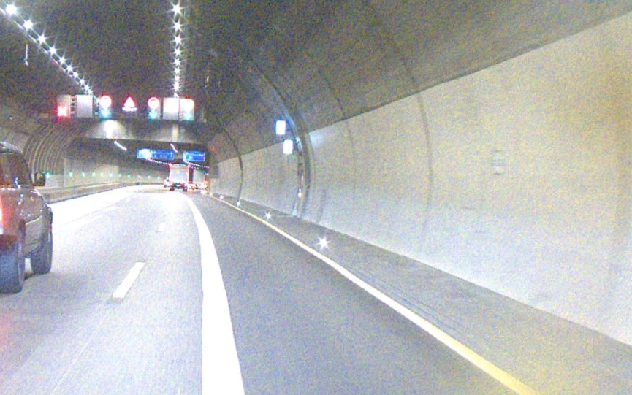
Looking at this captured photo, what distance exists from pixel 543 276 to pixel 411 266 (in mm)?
6472

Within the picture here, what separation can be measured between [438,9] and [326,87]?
15.0 meters

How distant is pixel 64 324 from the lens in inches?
473

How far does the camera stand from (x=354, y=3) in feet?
74.8

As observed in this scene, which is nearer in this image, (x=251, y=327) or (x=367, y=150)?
(x=251, y=327)

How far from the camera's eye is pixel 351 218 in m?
32.0

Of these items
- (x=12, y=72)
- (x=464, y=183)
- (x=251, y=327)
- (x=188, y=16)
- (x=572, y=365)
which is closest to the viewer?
(x=572, y=365)

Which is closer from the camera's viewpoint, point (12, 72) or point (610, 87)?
point (610, 87)

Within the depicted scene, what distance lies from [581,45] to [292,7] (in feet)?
53.8

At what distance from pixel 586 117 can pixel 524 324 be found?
2.34 meters

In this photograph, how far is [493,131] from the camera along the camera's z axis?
1732cm

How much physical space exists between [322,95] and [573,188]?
21071 mm

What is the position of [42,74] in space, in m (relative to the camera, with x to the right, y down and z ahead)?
(-15.91, -6.82, 67.57)

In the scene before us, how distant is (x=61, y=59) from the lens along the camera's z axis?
64050 mm

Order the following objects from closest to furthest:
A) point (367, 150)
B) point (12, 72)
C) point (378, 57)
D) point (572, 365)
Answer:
point (572, 365) → point (378, 57) → point (367, 150) → point (12, 72)

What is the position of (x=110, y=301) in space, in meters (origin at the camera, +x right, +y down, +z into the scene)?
(-2.52, 1.22, 14.35)

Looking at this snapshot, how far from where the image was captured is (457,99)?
19.2 meters

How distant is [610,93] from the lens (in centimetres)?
1237

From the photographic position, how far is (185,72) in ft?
214

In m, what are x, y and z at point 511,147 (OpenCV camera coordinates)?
(2.67, -0.66, 16.42)

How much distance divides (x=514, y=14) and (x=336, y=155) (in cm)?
2149

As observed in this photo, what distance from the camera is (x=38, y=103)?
78.4 metres

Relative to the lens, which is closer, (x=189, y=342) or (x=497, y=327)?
(x=189, y=342)
